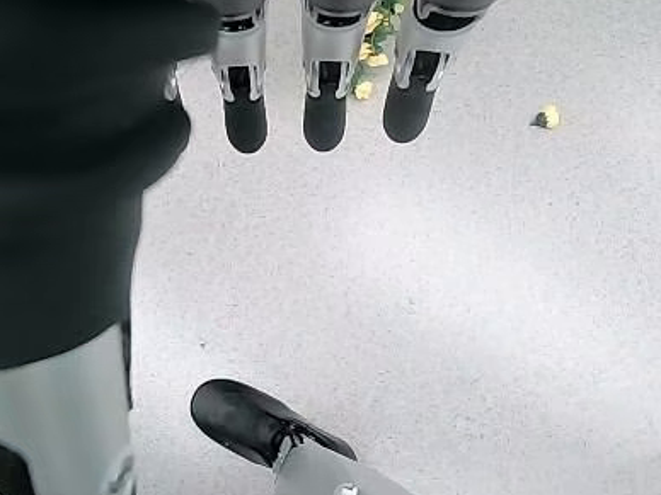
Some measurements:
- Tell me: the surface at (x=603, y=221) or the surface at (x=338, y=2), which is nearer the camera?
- The surface at (x=338, y=2) is the nearer one.
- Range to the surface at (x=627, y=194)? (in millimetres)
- The surface at (x=627, y=194) sits about 673 millimetres away.
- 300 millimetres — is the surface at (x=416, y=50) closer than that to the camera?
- yes
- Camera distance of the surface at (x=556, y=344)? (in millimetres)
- 618 millimetres or so.
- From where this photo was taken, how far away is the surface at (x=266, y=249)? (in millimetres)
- I'd say 625 millimetres.
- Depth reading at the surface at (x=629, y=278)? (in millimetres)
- About 645 millimetres.
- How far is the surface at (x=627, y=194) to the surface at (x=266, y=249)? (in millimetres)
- It comes to 416 millimetres.
